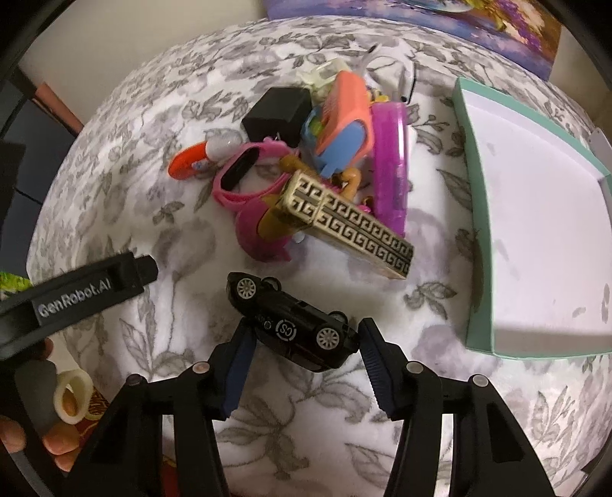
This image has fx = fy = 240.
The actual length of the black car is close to 67 millimetres.
